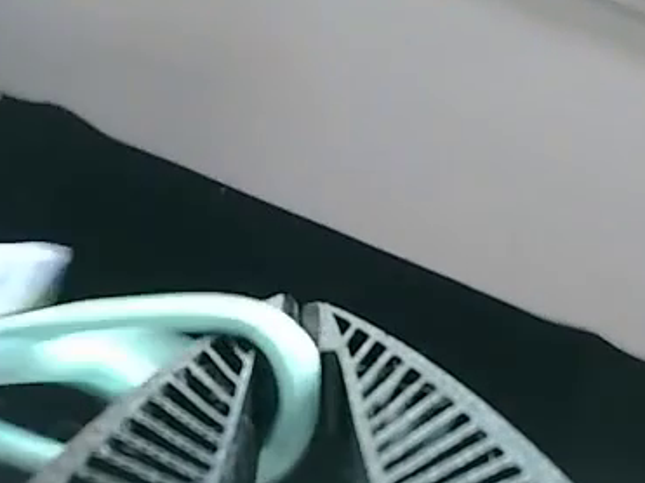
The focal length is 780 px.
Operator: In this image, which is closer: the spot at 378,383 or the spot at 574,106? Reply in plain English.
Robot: The nearer one is the spot at 378,383.
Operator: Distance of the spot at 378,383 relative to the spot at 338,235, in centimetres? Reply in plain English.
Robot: Estimated: 49.4 cm.
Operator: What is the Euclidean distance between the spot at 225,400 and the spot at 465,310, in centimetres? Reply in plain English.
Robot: Looks like 48.1 cm.
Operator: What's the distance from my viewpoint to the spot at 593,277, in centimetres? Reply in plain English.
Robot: I'd say 55.6 cm.
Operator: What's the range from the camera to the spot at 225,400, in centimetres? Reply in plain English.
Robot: The camera is 11.4 cm from the spot at 225,400.
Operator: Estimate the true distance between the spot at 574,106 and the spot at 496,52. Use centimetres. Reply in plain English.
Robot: It's about 5.9 cm.
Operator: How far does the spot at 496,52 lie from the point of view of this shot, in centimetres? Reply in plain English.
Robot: 45.7 cm.
